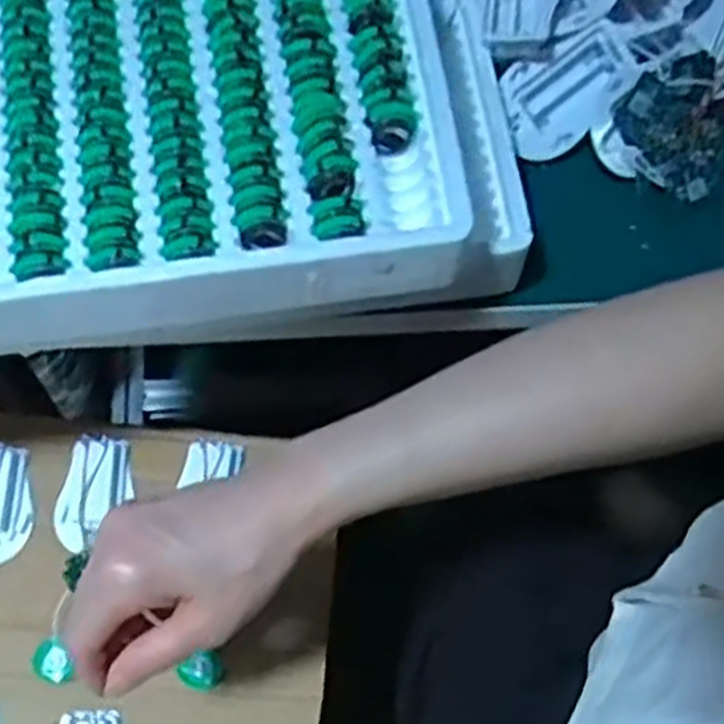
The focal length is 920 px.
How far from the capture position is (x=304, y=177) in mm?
451

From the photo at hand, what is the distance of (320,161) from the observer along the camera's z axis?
0.451 metres

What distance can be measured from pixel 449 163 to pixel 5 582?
37.0cm

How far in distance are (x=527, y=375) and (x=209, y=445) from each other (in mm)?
254

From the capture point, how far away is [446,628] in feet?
1.912

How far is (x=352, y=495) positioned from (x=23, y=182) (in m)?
0.211

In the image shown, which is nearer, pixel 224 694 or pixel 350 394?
pixel 224 694

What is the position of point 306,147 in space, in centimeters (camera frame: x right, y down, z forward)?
(-2.6, -9.6, 45.5)

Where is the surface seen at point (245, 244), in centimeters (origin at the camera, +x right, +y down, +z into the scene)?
(-5.4, -5.2, 44.3)

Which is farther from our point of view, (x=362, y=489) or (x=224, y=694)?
(x=224, y=694)

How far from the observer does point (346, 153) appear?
45.4 cm

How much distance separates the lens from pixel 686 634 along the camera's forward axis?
298mm

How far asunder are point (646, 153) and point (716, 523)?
242mm

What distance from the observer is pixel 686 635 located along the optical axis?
11.68 inches

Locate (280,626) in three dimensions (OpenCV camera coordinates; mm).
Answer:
(-51, 165, 554)

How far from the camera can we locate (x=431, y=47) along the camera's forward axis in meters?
0.480

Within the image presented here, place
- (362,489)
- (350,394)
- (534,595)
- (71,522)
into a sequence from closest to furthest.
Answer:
1. (362,489)
2. (534,595)
3. (71,522)
4. (350,394)

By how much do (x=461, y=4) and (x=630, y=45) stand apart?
0.093m

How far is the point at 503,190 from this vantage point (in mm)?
497

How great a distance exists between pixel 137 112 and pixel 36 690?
33.9 centimetres

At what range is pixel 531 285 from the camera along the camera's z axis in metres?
0.513

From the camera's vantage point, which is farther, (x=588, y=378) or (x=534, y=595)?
(x=534, y=595)

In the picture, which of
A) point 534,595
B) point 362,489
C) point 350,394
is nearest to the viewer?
point 362,489
